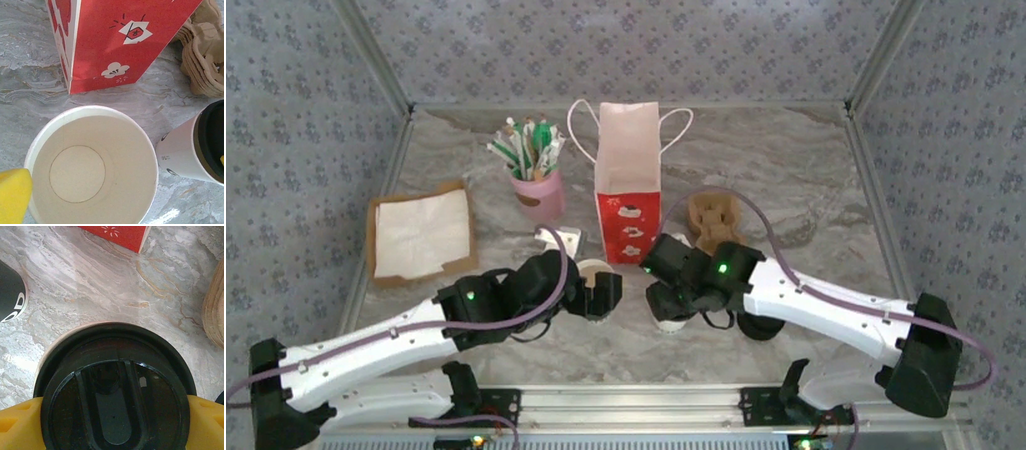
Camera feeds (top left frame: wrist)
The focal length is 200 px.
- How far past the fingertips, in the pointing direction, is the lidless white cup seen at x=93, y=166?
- 10.9 cm
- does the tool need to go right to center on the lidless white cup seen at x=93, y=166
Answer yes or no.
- no
